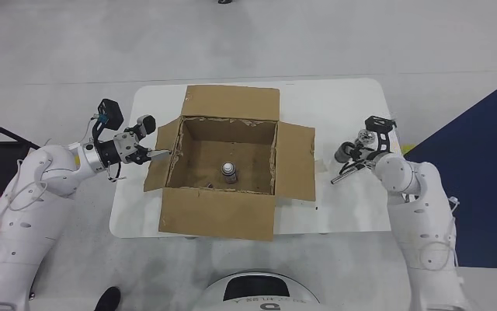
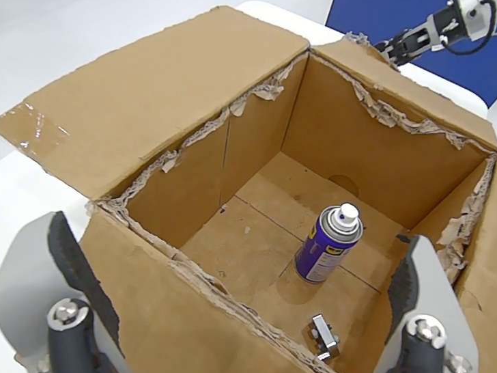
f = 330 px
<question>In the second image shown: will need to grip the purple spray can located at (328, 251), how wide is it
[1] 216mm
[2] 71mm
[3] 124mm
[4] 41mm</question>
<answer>4</answer>
